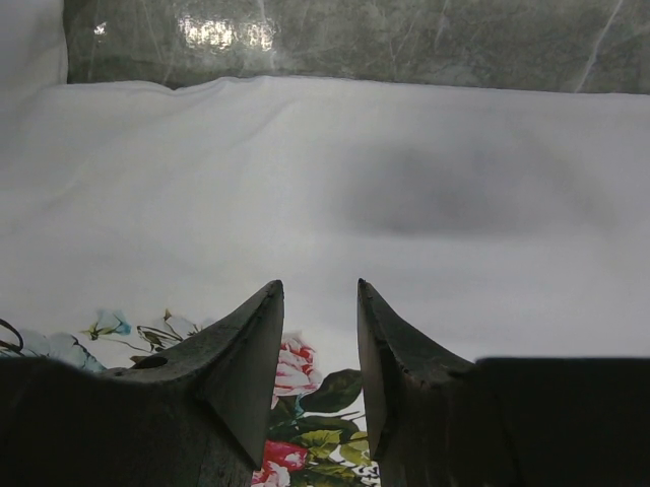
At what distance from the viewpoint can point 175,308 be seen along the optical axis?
21.1cm

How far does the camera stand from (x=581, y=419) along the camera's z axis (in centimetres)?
3.1

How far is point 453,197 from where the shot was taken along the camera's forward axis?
18.5 cm

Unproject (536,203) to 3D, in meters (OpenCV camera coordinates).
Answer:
(0.096, -0.018, 0.187)

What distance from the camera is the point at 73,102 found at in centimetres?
16.7

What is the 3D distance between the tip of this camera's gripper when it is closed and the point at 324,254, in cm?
5.0

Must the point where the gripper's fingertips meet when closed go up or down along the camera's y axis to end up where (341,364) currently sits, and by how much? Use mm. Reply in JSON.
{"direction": "down", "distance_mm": 52}

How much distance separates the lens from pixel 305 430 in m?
0.249

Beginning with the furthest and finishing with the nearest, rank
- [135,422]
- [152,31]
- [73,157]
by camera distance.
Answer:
[73,157]
[152,31]
[135,422]

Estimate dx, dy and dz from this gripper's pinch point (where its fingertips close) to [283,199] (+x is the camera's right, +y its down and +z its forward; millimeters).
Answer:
(-18, -38, 36)

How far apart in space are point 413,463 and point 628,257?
0.639 ft

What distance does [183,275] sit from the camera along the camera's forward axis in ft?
0.663

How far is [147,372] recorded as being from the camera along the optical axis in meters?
0.066

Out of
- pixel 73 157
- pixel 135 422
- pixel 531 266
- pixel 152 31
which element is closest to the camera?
pixel 135 422

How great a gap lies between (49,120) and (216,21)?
85 mm

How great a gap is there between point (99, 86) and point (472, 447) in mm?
188

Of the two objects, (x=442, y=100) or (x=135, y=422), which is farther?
(x=442, y=100)

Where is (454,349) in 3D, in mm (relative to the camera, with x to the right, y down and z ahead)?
(68, 61, 223)

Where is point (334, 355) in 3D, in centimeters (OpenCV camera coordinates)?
(0.1, 6.4, 22.4)

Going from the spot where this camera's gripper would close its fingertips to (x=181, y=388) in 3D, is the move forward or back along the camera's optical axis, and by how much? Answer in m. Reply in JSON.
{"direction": "back", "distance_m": 0.094}

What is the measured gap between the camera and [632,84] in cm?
16.4

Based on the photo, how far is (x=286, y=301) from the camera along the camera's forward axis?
0.209 meters

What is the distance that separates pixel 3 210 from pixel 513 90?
0.237m

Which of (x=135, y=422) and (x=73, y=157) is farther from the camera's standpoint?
(x=73, y=157)

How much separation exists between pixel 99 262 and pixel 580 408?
0.217 metres

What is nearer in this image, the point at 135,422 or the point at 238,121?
the point at 135,422

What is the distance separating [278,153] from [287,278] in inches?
2.50
